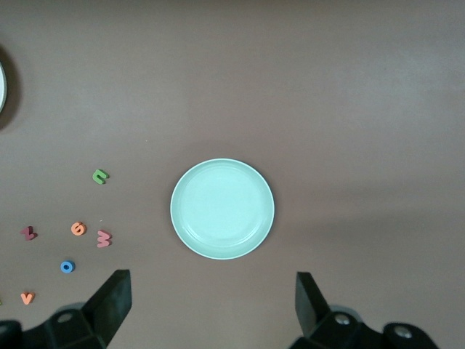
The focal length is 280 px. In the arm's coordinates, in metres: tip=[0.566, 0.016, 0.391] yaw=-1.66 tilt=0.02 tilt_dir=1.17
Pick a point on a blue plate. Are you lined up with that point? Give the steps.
Blue plate: at (221, 199)
Where the gripper would land: (231, 184)
Gap right in the picture ≈ -0.019 m
Gap up in the picture ≈ -0.030 m
Picture right, in the arm's axes = (cos(yaw), sin(yaw)) = (cos(-1.66), sin(-1.66)) = (-0.089, -0.996)
Picture up, in the arm's axes = (-sin(yaw), cos(yaw)) = (0.996, -0.089)
Move = gap right × picture right + gap up × picture up = -0.019 × (-0.089, -0.996) + (-0.030) × (0.996, -0.089) = (-0.028, 0.022) m
Target = tip + move = (0.566, 0.016) + (-0.028, 0.022) = (0.538, 0.038) m
Distance to move = √((-0.028)² + 0.022²) = 0.036 m
Lined up (within 0.02 m)? 0.036 ≥ 0.02, so no
